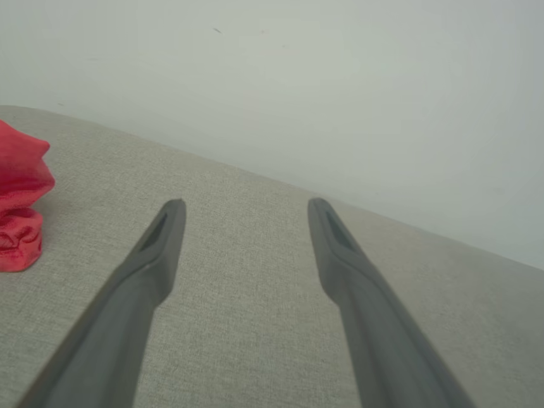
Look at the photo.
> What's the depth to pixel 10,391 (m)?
0.165
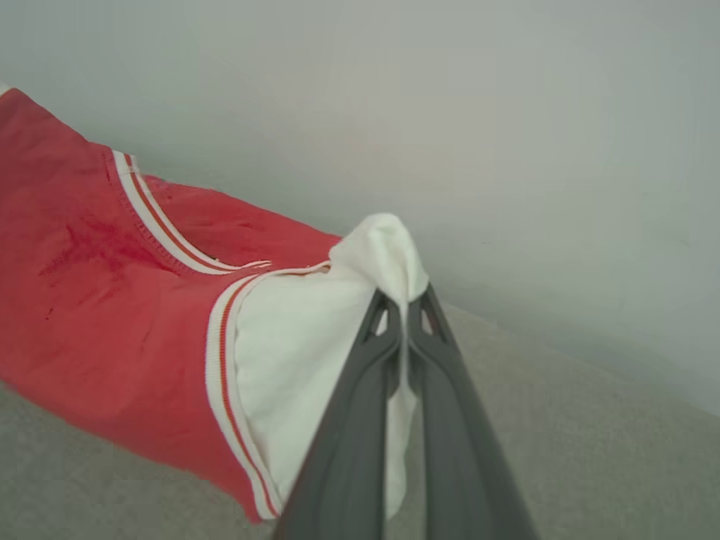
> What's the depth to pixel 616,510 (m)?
0.215
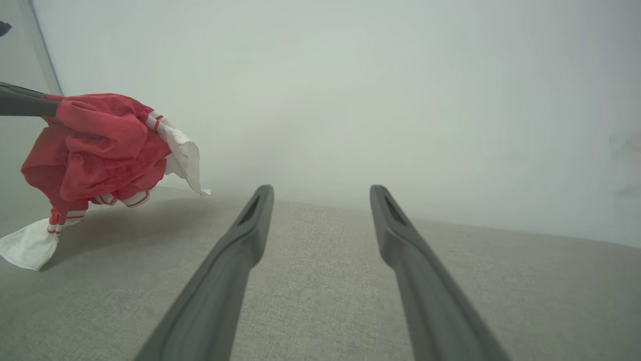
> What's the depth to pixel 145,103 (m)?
0.674
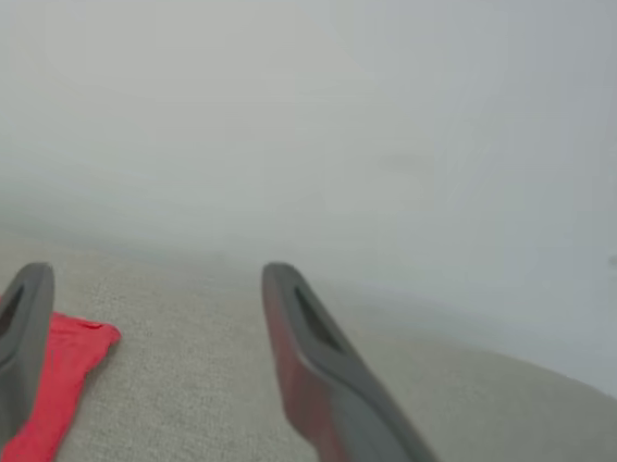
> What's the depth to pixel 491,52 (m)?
0.436
